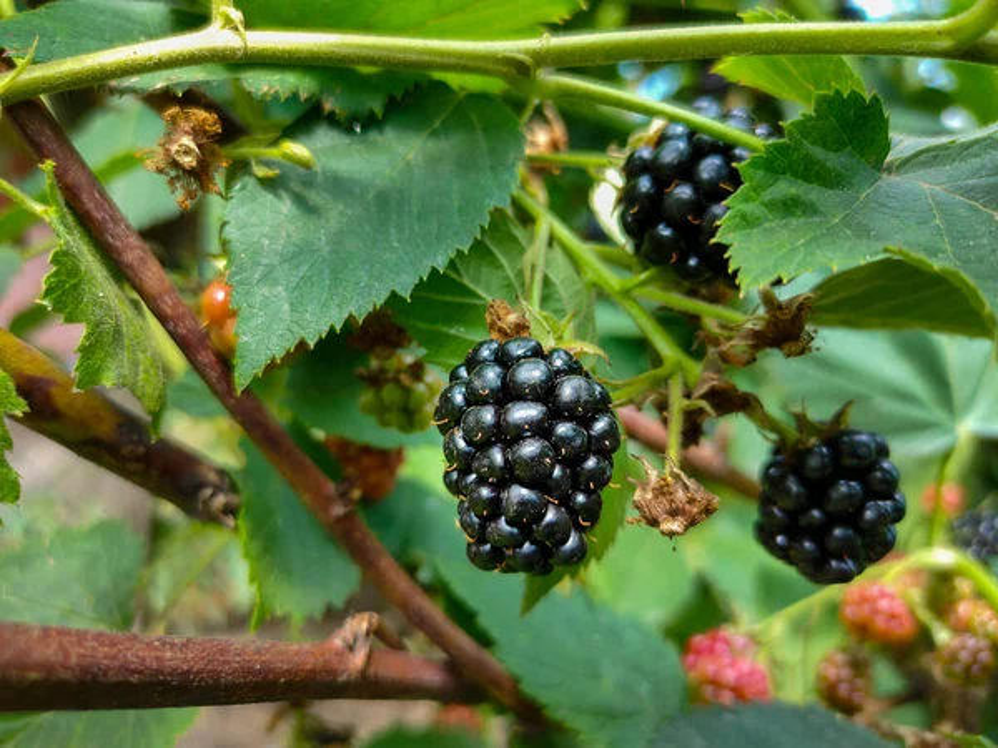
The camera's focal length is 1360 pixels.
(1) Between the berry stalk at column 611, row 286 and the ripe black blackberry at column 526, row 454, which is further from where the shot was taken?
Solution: the berry stalk
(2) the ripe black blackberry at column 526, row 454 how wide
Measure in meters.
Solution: around 0.017 meters
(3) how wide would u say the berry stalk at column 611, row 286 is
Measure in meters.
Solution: around 0.002 meters
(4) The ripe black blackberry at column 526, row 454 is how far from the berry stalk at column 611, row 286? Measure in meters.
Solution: around 0.040 meters
